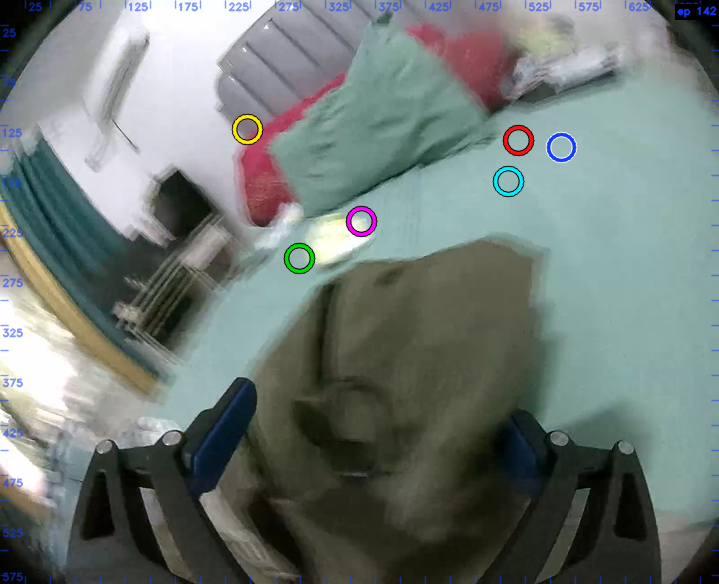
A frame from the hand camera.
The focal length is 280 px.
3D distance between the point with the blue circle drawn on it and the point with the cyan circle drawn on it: 12.7 centimeters
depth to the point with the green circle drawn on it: 56.2 centimeters
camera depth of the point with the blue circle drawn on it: 28.2 centimeters
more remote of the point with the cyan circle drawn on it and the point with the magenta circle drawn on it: The point with the magenta circle drawn on it
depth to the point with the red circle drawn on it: 36.7 centimeters
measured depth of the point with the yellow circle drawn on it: 128.0 centimeters
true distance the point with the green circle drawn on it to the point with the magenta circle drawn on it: 15.9 centimeters
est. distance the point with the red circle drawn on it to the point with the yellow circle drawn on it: 151.3 centimeters
